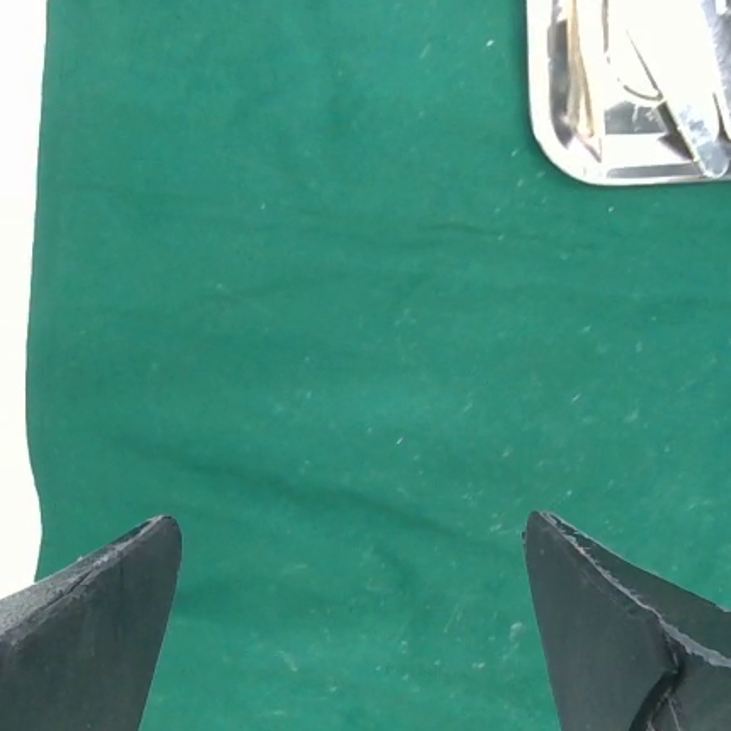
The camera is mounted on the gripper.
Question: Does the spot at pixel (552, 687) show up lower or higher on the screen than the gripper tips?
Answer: In the photo, the spot at pixel (552, 687) appears lower than the gripper tips.

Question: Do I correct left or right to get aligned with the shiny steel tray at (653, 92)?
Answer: For the shiny steel tray at (653, 92), it's right.

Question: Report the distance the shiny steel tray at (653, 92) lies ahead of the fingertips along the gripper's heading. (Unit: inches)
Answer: I'd say 8.4 in.

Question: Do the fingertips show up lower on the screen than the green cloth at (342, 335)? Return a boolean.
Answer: True.

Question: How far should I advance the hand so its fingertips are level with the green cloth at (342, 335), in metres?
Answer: It's 0.144 m.

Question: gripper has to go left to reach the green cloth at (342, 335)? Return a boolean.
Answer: True

